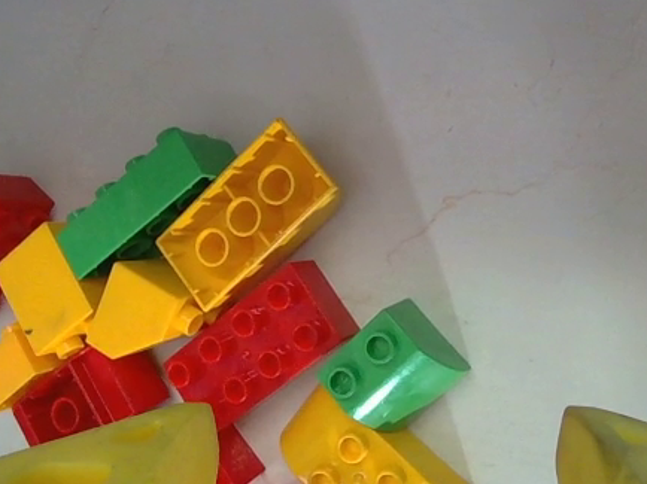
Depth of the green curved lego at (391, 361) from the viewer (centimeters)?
17.2 cm
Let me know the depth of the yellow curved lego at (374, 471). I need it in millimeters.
185 mm
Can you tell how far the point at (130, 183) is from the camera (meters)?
0.204 m
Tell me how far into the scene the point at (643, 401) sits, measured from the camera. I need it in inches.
6.7 in
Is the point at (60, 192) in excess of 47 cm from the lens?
no
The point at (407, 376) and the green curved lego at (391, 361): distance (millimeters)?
7 mm
